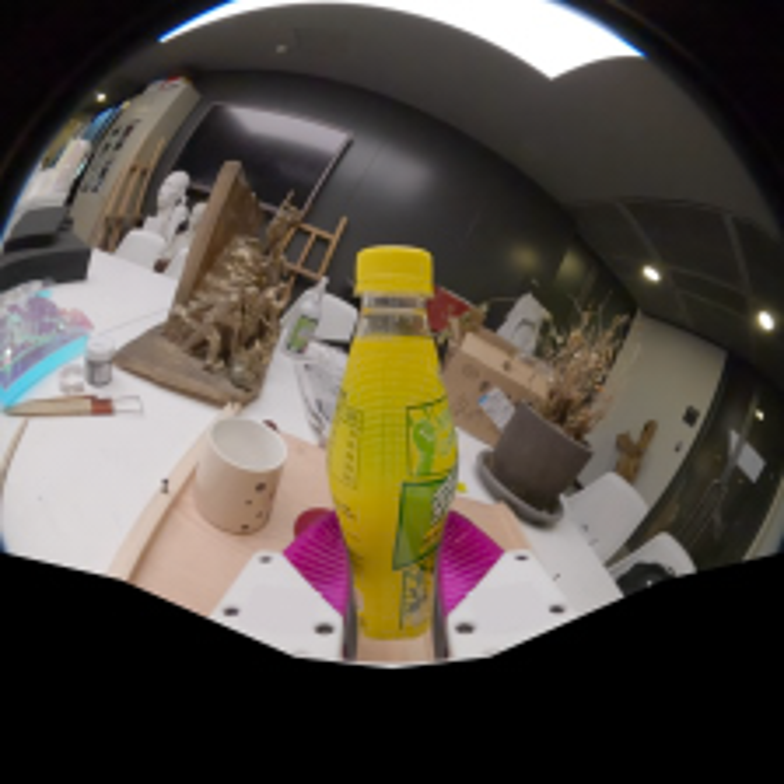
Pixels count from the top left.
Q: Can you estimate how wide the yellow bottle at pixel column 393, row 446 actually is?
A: It's about 1.7 in across.
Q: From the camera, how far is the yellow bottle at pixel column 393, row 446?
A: 3.9 in from the camera.
